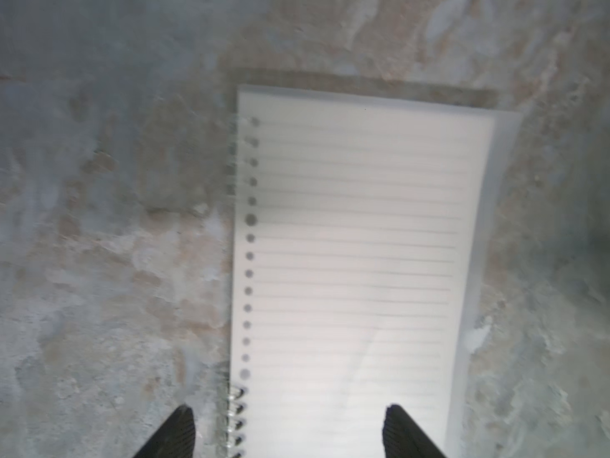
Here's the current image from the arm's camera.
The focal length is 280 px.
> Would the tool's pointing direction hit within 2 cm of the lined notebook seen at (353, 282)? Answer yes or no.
no
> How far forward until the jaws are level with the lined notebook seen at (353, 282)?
8.6 cm
